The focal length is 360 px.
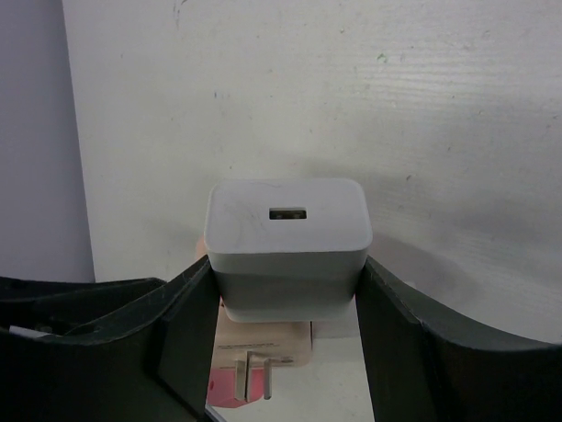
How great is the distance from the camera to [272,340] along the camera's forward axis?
0.502 ft

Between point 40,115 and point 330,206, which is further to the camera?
point 40,115

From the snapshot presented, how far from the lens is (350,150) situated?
0.745ft

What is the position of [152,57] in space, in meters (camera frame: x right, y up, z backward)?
(-0.130, 0.156, -0.372)

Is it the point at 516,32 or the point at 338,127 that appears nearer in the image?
the point at 516,32

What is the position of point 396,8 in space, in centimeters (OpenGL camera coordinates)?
(6.2, 10.8, -19.2)

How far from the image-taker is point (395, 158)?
20.7 centimetres

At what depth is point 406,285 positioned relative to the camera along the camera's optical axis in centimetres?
10.4

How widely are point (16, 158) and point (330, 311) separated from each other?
591mm

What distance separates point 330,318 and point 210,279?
54 millimetres

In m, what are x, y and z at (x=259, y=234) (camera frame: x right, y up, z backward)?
(-0.007, -0.008, -0.114)

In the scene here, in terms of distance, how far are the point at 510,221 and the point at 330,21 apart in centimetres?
15.4

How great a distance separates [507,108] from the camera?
164 millimetres

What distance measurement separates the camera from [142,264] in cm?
48.0

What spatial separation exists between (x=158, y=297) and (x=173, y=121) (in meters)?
0.30

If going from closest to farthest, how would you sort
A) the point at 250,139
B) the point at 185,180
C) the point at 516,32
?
1. the point at 516,32
2. the point at 250,139
3. the point at 185,180

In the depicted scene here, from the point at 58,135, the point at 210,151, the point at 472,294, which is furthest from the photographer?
the point at 58,135

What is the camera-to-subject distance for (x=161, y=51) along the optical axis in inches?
14.13

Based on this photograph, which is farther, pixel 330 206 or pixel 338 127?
pixel 338 127

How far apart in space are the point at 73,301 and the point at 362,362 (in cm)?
19.1

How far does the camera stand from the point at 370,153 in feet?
0.71

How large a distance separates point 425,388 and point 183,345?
6.0cm

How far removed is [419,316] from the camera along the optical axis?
81 mm
